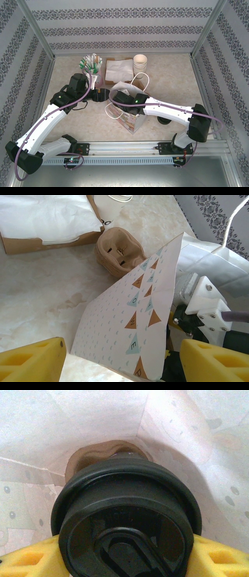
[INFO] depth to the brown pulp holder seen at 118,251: 39.1 cm.
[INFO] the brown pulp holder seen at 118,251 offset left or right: Left: 1.2 cm.
